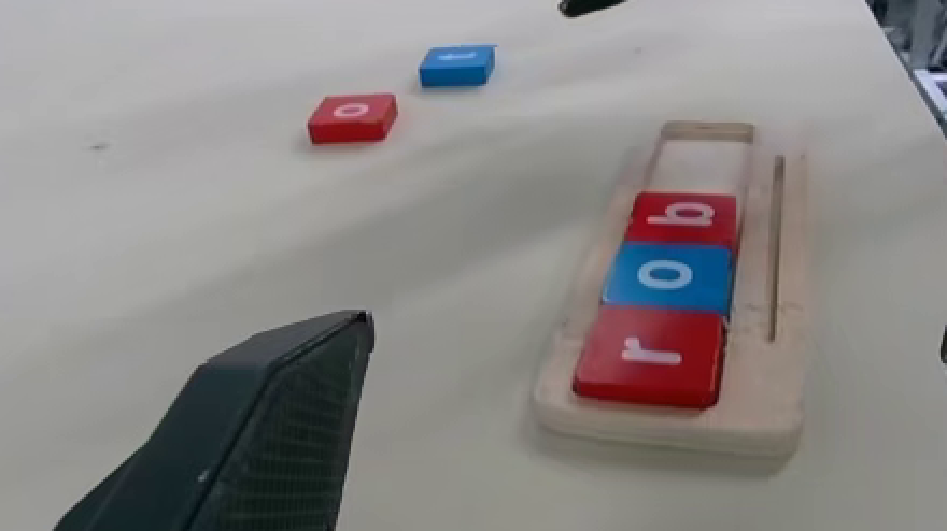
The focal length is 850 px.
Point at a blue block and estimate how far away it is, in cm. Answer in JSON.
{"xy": [653, 276], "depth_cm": 21.6}
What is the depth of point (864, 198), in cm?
26.4
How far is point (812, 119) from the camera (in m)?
0.32
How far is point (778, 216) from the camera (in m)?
0.25
